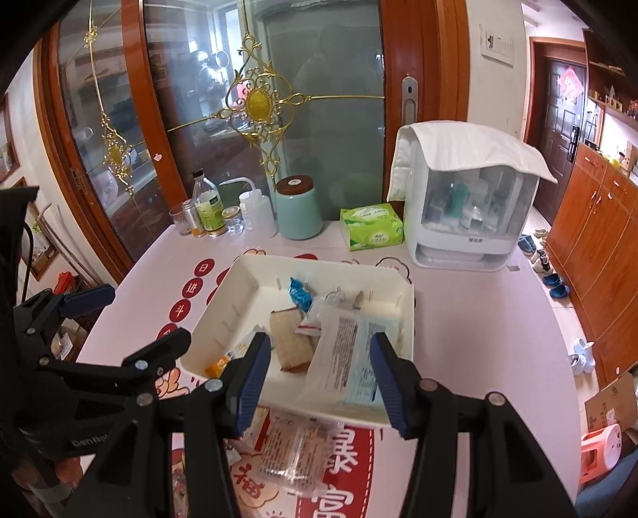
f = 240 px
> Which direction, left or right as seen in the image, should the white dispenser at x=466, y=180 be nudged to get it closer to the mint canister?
Left.
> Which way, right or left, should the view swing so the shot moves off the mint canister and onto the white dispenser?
Right.
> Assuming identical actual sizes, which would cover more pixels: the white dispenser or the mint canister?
The white dispenser.
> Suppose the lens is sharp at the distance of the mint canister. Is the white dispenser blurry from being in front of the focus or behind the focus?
In front of the focus.
